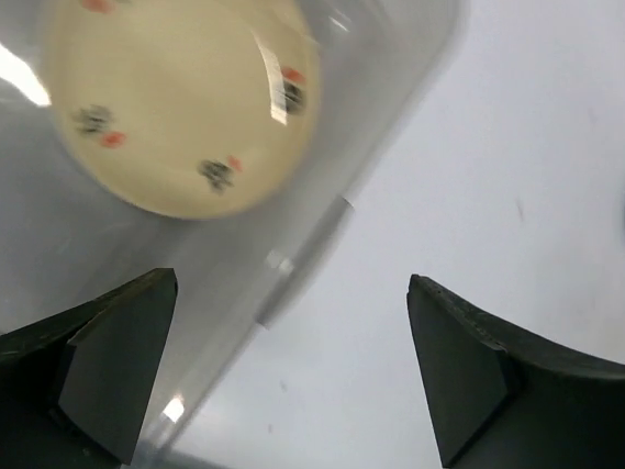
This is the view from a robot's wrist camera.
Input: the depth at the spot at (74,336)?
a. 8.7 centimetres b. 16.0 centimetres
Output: a
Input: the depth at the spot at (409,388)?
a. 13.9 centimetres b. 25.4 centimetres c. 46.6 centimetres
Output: c
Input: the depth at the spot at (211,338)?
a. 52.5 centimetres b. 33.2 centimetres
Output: b
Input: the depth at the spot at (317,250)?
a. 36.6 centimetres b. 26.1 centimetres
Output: a
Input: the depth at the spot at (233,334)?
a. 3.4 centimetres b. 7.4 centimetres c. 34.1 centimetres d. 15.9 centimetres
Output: c
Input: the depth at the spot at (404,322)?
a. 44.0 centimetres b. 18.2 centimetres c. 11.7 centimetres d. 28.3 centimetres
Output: a
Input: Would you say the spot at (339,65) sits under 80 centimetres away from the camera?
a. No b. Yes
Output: b
